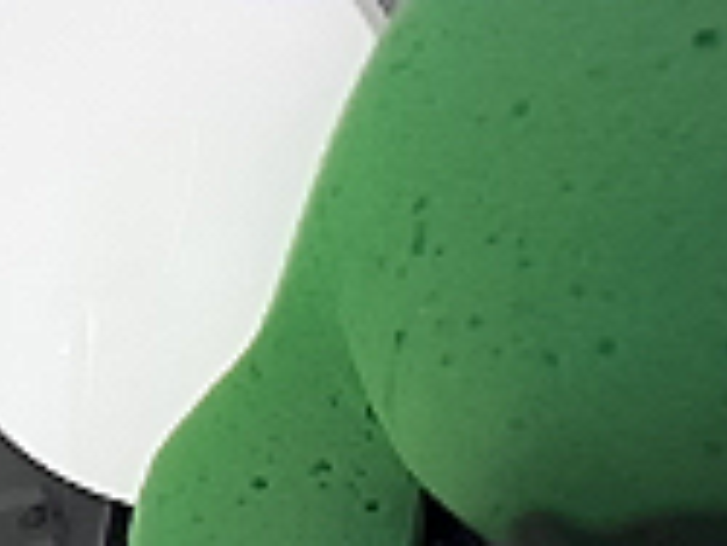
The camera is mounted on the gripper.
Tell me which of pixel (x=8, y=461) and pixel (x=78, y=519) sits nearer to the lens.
pixel (x=8, y=461)
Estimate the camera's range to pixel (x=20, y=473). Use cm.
92.9
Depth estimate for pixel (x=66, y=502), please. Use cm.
103.4
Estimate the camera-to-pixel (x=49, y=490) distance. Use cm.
99.0
